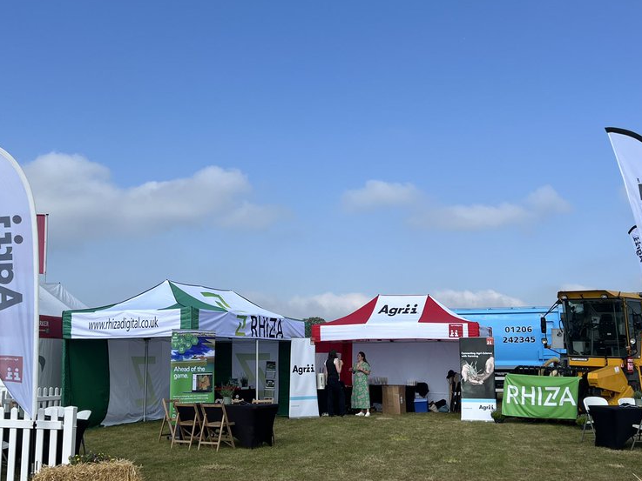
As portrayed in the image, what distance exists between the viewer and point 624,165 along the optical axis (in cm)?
701

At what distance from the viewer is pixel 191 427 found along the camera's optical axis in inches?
477

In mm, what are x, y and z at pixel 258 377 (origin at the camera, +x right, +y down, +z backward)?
(-1433, 3150, -16673)

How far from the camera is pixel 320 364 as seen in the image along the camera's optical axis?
19705 mm

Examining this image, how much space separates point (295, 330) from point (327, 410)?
202 centimetres

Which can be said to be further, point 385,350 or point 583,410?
point 385,350

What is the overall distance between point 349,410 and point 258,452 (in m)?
7.40

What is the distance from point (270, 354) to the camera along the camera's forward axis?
702 inches

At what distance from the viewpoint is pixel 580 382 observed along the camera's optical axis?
1499 cm

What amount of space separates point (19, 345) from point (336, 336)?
9.54 meters

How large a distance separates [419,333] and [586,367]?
3.67 meters

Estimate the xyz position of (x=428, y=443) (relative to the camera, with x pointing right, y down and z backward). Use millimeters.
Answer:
(1704, 3237, -11656)

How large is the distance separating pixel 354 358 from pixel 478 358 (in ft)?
16.2

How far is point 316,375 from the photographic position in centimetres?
1742

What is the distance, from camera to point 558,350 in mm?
16233

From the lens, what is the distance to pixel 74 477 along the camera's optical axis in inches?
264

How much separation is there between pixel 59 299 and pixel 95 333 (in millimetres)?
2155

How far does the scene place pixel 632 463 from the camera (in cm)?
943

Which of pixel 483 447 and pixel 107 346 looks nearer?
pixel 483 447

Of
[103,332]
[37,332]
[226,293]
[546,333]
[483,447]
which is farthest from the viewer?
[546,333]

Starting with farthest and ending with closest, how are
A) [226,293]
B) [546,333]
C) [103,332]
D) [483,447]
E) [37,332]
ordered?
[546,333] > [226,293] > [103,332] > [483,447] > [37,332]

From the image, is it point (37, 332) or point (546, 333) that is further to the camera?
point (546, 333)

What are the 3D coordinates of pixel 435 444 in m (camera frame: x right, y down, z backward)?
(1.79, 3.20, -11.42)
